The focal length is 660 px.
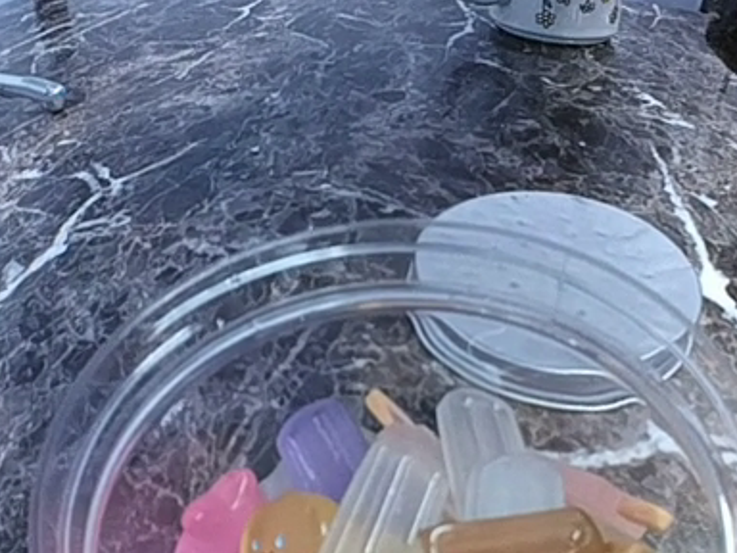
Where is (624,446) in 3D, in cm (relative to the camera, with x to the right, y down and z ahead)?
(6.3, 4.1, 15.0)

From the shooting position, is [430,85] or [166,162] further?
[430,85]

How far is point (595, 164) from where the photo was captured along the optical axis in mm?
253

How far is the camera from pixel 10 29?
48.0 cm

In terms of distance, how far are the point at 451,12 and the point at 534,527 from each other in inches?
16.54

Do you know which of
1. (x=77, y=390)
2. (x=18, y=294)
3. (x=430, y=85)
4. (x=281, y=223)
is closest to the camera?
(x=77, y=390)

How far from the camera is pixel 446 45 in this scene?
37.4cm

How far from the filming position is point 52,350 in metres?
0.169

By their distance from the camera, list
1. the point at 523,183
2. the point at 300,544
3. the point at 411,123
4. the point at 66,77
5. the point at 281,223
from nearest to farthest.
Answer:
the point at 300,544 < the point at 281,223 < the point at 523,183 < the point at 411,123 < the point at 66,77

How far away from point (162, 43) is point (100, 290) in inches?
10.41

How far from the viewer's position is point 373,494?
0.094 meters

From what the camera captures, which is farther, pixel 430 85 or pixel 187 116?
pixel 430 85

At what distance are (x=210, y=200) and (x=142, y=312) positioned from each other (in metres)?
0.063

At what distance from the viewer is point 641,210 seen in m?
0.224

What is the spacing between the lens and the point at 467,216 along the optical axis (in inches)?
7.81

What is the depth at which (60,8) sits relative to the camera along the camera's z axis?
0.521m

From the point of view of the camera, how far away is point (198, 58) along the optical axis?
0.365 metres

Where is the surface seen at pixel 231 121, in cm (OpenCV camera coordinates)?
(-6.2, -6.9, 28.7)

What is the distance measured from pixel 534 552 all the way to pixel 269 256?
135 mm

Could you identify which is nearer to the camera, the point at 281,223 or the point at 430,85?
the point at 281,223

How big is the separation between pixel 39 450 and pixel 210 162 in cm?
14.6

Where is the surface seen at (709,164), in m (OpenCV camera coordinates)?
(0.146, -0.049, 0.255)

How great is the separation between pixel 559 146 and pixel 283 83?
14.3 centimetres
